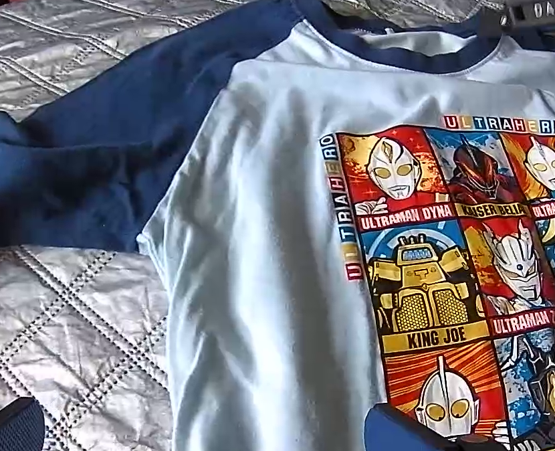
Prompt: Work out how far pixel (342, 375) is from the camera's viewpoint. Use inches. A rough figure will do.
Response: Roughly 8 in from the viewpoint.

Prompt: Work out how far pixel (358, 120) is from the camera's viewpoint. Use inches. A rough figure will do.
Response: Roughly 12 in from the viewpoint.

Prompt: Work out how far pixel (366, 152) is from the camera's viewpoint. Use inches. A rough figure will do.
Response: Roughly 11 in from the viewpoint.

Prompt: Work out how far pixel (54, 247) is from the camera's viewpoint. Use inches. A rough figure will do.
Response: Roughly 10 in from the viewpoint.

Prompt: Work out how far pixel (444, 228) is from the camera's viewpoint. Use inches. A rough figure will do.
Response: Roughly 10 in from the viewpoint.

